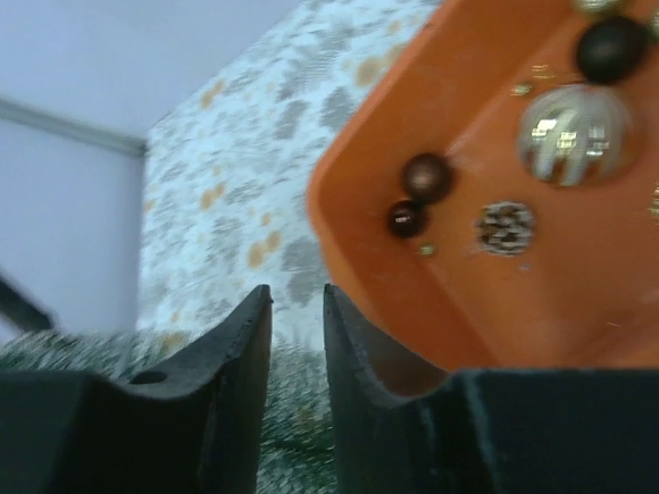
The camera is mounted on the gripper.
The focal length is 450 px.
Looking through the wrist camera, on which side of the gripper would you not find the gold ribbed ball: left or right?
left

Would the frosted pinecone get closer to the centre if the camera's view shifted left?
no

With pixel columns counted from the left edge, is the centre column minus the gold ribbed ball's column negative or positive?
negative

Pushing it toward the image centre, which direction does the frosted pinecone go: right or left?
left

